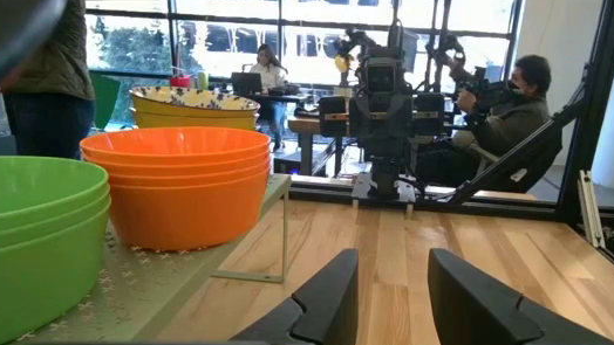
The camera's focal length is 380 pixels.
* **the orange bowl at (166, 218) offset from the gripper tips along pointing direction (cm):** 11
* **lateral gap from the jaws to the orange bowl at (166, 218) (cm):** left 13
* **gripper lateral delta to the bright green mini bowl at (8, 237) (cm):** left 14
